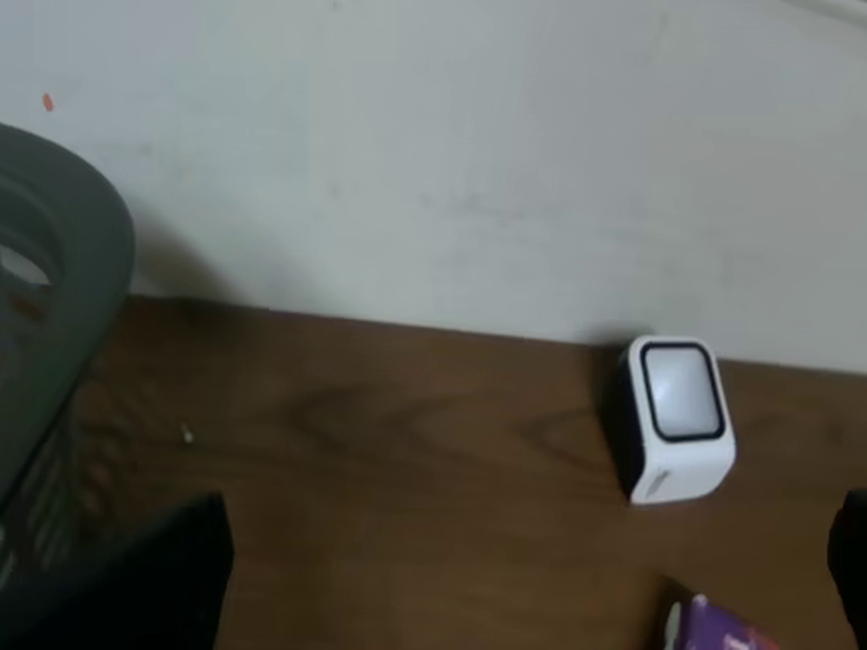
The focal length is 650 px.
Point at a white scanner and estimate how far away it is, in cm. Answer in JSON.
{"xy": [678, 417], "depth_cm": 53.4}
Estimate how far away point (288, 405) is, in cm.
50.0
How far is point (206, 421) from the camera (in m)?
0.470
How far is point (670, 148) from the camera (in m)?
0.482
